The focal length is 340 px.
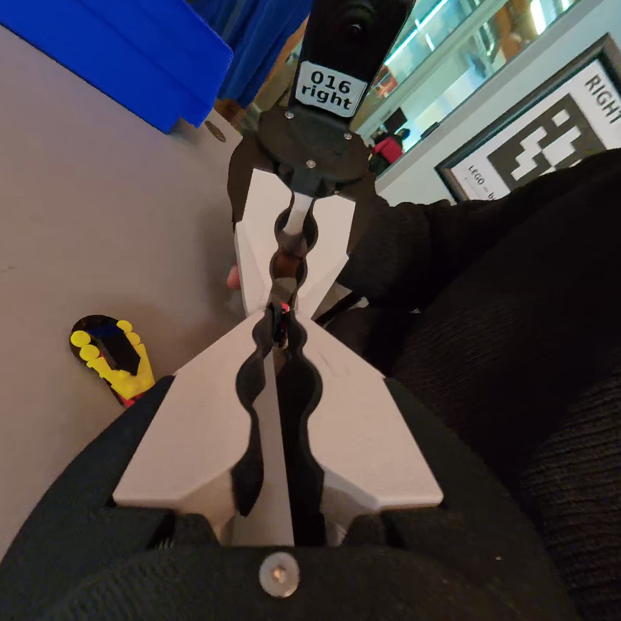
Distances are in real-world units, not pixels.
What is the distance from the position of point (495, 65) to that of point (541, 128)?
4482mm

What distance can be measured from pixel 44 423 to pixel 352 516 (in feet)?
0.44

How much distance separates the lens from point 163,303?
0.22 metres

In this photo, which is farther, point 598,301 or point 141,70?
point 141,70

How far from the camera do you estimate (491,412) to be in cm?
22.3

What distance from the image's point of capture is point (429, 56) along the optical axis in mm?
3461

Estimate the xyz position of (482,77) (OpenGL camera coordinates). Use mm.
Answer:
(1926, 2582, -4303)

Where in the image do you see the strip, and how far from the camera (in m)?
[281, 324], 0.126 m

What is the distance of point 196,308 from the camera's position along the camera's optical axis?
0.24 meters

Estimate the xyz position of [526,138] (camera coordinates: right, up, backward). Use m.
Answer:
(0.415, 0.324, -0.731)

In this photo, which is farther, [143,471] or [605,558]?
[605,558]

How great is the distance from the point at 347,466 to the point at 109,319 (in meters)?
0.16

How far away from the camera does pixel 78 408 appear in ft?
0.46

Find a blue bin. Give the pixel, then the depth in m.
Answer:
(78, 18), 0.266 m

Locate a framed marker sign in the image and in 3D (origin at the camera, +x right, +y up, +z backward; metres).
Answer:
(550,132), at (0.451, 0.328, -0.719)

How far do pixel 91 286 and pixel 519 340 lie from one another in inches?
10.72

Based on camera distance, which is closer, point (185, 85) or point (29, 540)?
point (29, 540)

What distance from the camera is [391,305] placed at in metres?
0.44

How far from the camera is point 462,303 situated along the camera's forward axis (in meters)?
0.30

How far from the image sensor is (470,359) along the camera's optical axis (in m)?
0.26
